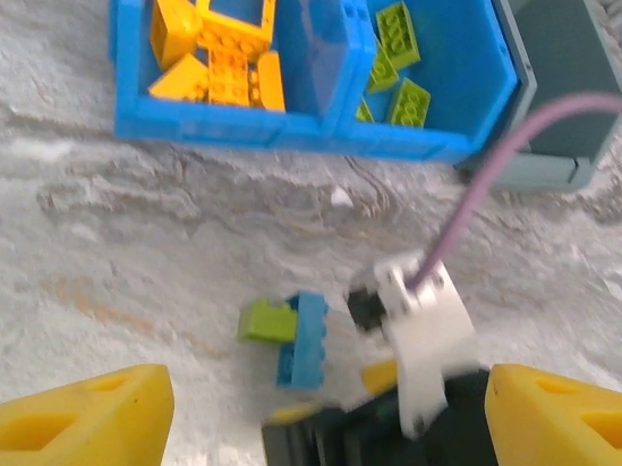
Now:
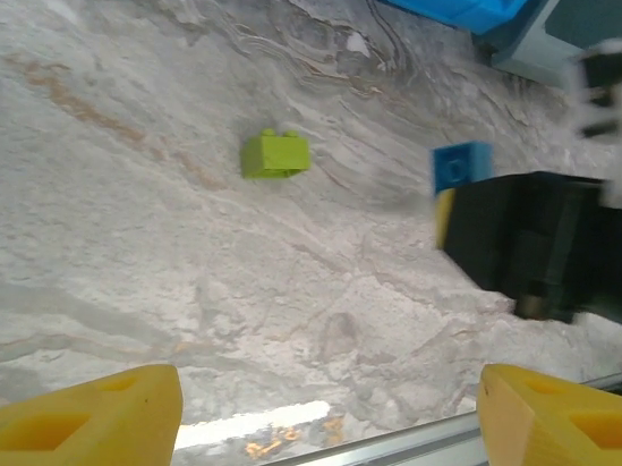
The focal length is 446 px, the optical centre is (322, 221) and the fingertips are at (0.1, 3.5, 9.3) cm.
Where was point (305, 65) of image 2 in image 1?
[293, 228]
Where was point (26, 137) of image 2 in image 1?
[57, 344]
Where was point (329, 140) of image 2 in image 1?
[323, 291]
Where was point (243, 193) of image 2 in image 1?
[245, 357]
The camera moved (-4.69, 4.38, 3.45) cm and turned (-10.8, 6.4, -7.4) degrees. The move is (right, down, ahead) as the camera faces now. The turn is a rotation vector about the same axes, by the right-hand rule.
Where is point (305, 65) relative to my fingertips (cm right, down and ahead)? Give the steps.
Match in image 1: (293, 228)
Lens distortion: small
Corrected for the turn = (293, 228) rotated by (10.8, -6.4, 7.4) degrees = (246, 136)
Disparity in y = 136 - 65 = 71 px
Pixels from centre = 136 - 221 = -85 px
Depth = (focal length × move down - pixels from centre × move ahead) / disparity = (446 × 4.38 - (-85) × 3.45) / 71 = (1953.48 - (-293.25)) / 71 = 2246.73 / 71 = 31.6 cm
Right of the camera = (x - centre x) × depth / focal length = (305 - 322) × 31.6 / 446 = -1.2 cm
Down from the camera = (y - centre y) × depth / focal length = (65 - 221) × 31.6 / 446 = -11.1 cm
From the fingertips = (right, down, depth) - fingertips = (-1.2, -11.1, 31.6) - (0.1, 3.5, 9.3) = (-1.3, -14.6, 22.3) cm
Would closing now pinch that exact spot? no
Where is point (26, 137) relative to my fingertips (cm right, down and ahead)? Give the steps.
Match in image 1: (57, 344)
Lens distortion: small
Corrected for the turn = (57, 344) rotated by (10.8, -6.4, 7.4) degrees = (-16, 223)
Disparity in y = 223 - 137 = 86 px
Pixels from centre = 223 - 221 = 2 px
Depth = (focal length × move down - pixels from centre × move ahead) / disparity = (446 × 4.38 - 2 × 3.45) / 86 = (1953.48 - 6.9) / 86 = 1946.58 / 86 = 22.6 cm
Right of the camera ≈ -15.2 cm
Down from the camera ≈ -4.3 cm
From the fingertips = (right, down, depth) - fingertips = (-15.2, -4.3, 22.6) - (0.1, 3.5, 9.3) = (-15.3, -7.8, 13.3) cm
Would closing now pinch that exact spot? no
